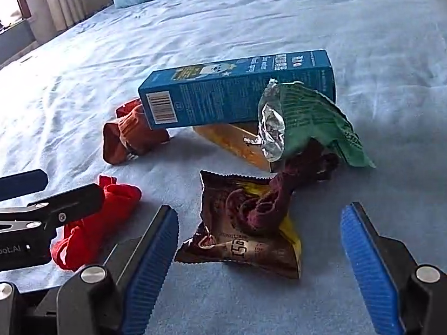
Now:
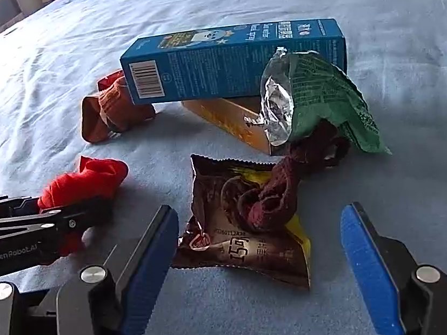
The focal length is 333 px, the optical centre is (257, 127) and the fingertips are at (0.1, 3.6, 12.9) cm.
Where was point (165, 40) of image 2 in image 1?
[177, 73]
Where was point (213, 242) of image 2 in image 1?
[218, 242]
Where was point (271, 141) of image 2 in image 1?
[268, 158]
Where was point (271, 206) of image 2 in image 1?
[263, 210]
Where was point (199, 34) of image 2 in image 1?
[206, 67]
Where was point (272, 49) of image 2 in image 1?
[267, 80]
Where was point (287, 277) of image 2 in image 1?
[281, 271]
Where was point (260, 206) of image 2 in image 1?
[256, 210]
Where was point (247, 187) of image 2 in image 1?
[247, 197]
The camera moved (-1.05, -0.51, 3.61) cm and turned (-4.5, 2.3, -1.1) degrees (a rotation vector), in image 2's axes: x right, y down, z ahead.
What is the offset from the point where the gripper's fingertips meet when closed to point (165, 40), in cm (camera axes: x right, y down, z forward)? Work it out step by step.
Same point in image 1: (177, 73)
Lens distortion: small
Corrected for the turn = (177, 73) rotated by (4.5, -2.3, 1.1) degrees = (163, 43)
Shift in y = 43 - 40 = 3 px, too small to triangulate
Depth by eye: about 26.2 cm
Right of the camera: about -7.6 cm
Down from the camera: about -7.2 cm
From the fingertips = (right, down, depth) - fingertips = (-7.6, -7.2, 26.2) - (0.1, 3.6, 12.9) = (-7.7, -10.8, 13.3) cm
If I closed now, would that point be between the fingertips? no
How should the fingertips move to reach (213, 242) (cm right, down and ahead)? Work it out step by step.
Same point in image 1: (218, 242)
Lens distortion: small
Corrected for the turn = (218, 242) rotated by (4.5, -2.3, 1.1) degrees = (204, 213)
Shift in y = 213 - 242 = -29 px
Pixels from centre = 213 - 127 = 86 px
Depth = (focal length * move down - pixels from centre * move ahead) / shift = (333 * (-0.51) - 86 * 3.61) / (-29) = (-169.83 - 310.46) / (-29) = -480.29 / (-29) = 16.6 cm
Right of the camera: about -2.3 cm
Down from the camera: about 6.0 cm
From the fingertips = (right, down, depth) - fingertips = (-2.3, 6.0, 16.6) - (0.1, 3.6, 12.9) = (-2.4, 2.4, 3.7) cm
If I closed now, would that point be between the fingertips? no
